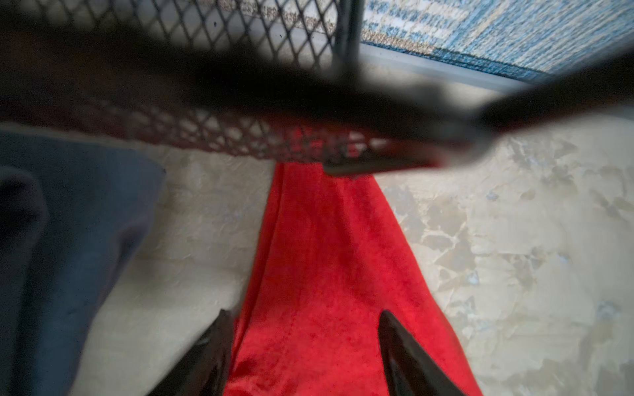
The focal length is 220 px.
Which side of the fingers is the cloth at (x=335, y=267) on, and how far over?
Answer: Right by 0.018 metres.
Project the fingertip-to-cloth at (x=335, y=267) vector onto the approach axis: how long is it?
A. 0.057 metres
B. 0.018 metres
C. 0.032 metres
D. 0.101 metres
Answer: C. 0.032 metres
